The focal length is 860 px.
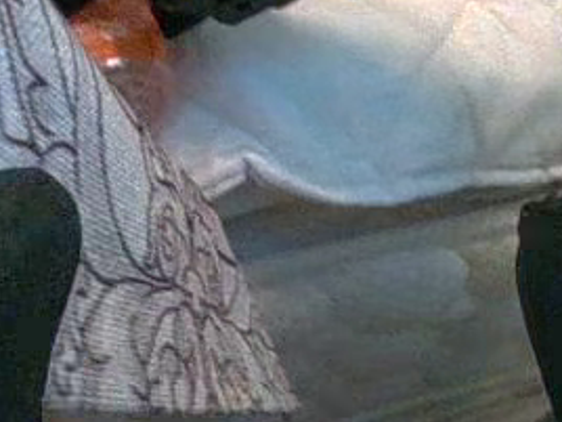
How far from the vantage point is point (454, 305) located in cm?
44.2

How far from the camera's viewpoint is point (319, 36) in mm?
347

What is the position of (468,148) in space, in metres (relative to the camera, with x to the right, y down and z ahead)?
(0.077, -0.026, 0.361)

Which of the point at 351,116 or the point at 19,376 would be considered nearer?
the point at 19,376

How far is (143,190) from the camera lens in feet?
0.557

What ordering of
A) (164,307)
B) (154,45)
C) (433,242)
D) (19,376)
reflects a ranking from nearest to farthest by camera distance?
(19,376) → (164,307) → (154,45) → (433,242)

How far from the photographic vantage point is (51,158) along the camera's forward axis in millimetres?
132

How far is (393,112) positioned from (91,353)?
237 mm

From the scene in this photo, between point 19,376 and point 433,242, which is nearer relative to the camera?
point 19,376

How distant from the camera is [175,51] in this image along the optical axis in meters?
0.329

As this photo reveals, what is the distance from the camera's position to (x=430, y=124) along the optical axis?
0.353 meters

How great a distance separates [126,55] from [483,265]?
0.707 ft

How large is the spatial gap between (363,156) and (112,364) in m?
0.217

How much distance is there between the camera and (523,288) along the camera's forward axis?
0.105 meters

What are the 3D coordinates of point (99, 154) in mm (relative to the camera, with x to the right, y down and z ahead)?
(-32, -10, 151)

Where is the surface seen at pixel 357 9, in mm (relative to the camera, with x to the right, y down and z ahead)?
(31, -84, 357)

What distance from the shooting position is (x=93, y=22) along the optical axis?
27.3cm

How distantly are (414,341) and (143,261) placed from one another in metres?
0.322

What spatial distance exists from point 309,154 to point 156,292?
0.176 m

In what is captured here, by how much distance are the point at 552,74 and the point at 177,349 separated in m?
0.262

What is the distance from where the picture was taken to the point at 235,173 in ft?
1.025

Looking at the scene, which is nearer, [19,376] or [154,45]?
[19,376]

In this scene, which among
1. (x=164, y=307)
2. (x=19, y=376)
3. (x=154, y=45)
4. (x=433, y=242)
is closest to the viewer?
(x=19, y=376)
